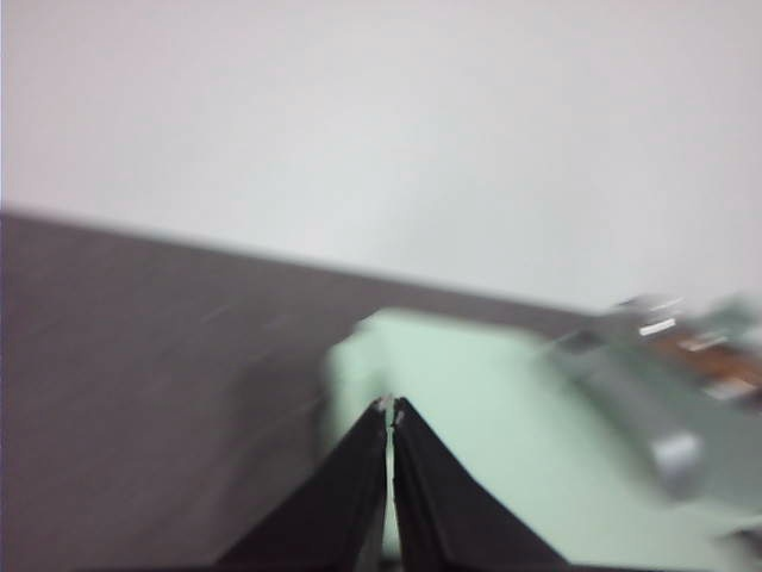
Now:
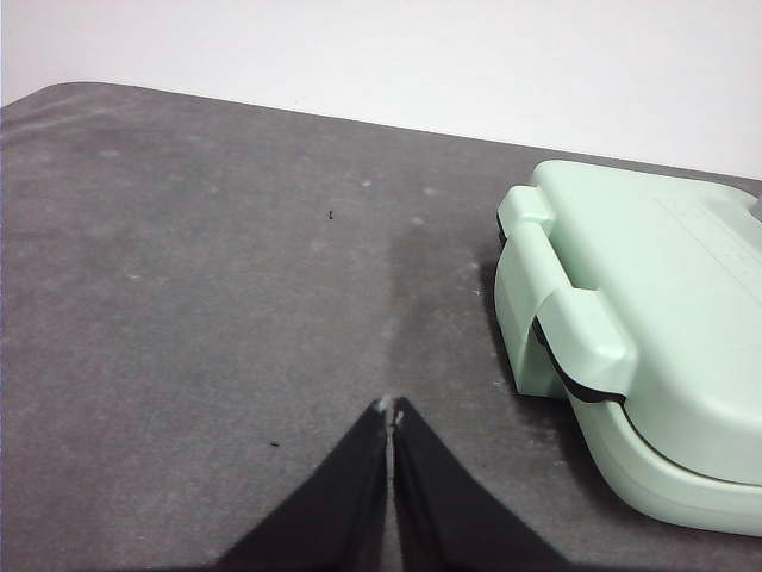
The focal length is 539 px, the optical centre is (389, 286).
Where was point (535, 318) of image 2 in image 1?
hidden
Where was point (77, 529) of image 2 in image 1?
out of view
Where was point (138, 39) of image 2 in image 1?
out of view
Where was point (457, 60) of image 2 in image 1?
[302, 197]
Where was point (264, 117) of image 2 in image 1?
[106, 244]
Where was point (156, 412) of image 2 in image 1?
out of view
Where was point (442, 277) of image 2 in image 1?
[279, 420]
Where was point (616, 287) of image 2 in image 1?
hidden
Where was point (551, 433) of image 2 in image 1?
out of view
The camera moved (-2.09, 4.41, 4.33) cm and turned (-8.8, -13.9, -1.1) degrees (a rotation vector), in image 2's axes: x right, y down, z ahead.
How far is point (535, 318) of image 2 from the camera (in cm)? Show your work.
Match in image 1: hidden, so can't triangulate
Estimated depth: about 27.5 cm
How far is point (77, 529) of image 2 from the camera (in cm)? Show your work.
Match in image 1: out of view, so can't triangulate
Estimated depth: about 20.9 cm
